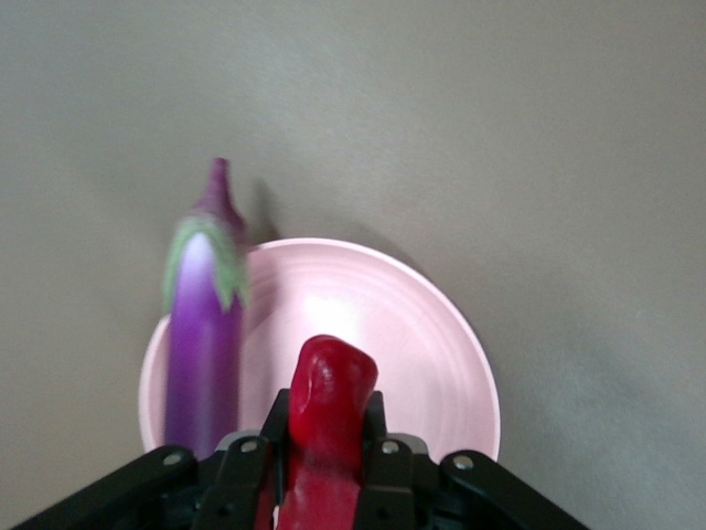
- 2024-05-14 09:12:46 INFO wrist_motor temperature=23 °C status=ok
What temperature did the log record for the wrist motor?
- 23 °C
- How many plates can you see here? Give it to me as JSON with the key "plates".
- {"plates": 1}
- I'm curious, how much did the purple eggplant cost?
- Can't tell from the photo.
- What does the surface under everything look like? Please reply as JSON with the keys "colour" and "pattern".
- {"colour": "grey", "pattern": "plain"}
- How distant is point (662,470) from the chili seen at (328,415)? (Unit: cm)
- ~21.8 centimeters
